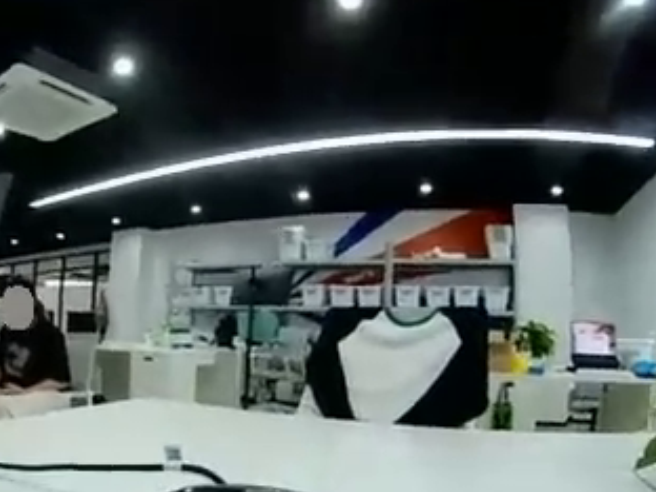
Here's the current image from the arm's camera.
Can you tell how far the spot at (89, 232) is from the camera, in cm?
Roughly 517.3 centimetres.
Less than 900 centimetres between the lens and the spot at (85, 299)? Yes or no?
yes
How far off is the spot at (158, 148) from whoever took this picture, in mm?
It's about 4219 millimetres away.
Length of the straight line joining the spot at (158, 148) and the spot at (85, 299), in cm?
Looks like 222.4 centimetres.
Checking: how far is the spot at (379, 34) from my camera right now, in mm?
Looks like 2812 millimetres.
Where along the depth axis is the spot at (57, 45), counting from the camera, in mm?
2457 millimetres.
